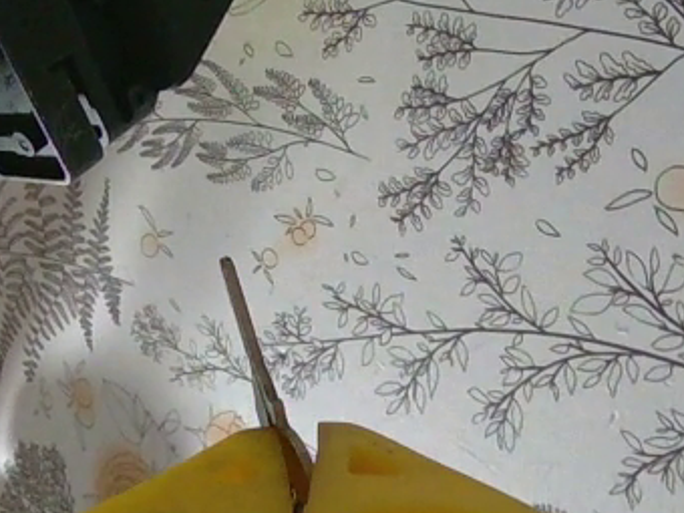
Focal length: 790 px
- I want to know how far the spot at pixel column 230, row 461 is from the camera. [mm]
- 84 millimeters
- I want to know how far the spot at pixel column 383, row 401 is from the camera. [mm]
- 202 millimeters
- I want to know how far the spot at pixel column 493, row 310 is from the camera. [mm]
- 181 millimeters
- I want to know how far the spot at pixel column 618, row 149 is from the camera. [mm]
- 161 millimeters
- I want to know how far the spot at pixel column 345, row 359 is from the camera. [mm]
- 208 millimeters
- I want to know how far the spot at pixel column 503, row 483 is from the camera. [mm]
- 184 millimeters
